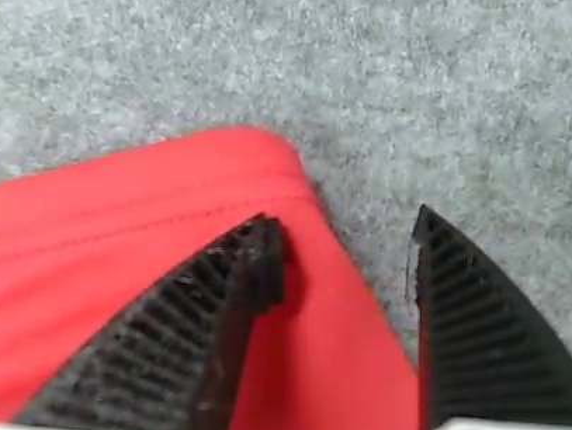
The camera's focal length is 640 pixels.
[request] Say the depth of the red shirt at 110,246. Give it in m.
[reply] ~0.138 m
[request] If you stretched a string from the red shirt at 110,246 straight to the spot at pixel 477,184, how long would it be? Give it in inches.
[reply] ~3.3 in
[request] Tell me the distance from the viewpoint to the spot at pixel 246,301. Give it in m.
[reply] ~0.121 m
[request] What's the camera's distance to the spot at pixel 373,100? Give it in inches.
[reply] ~5.9 in
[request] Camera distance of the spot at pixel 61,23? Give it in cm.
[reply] ~14.9 cm
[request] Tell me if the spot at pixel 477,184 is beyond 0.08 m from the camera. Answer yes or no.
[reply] Yes
